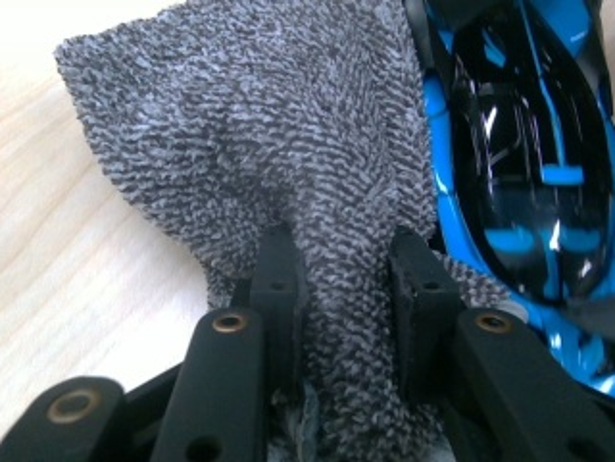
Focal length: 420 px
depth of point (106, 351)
11.4cm.
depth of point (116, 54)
9.1cm.
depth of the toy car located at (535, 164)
11.0cm.
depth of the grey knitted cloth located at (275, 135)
8.5cm.
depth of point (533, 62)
11.9cm.
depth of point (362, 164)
8.8cm.
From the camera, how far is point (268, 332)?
7.2cm.
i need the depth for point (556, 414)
5.1cm.
